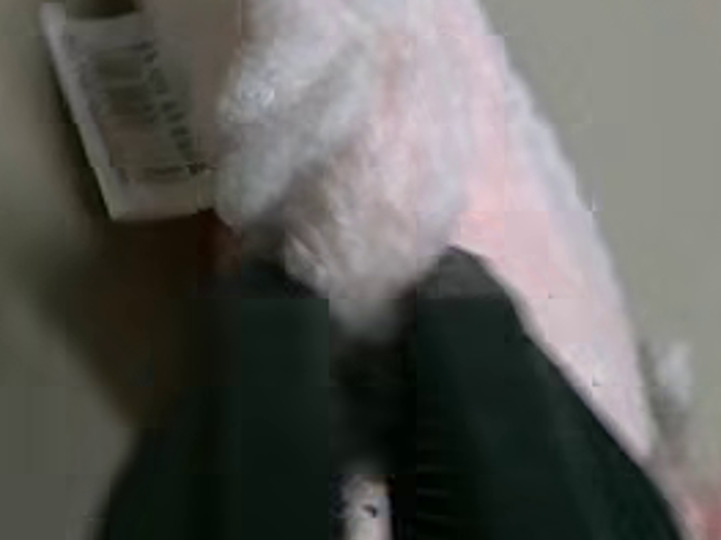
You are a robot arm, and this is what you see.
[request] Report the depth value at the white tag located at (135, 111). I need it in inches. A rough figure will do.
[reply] About 5in.
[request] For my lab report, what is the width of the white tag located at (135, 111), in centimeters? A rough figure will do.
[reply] I'd estimate 1cm.
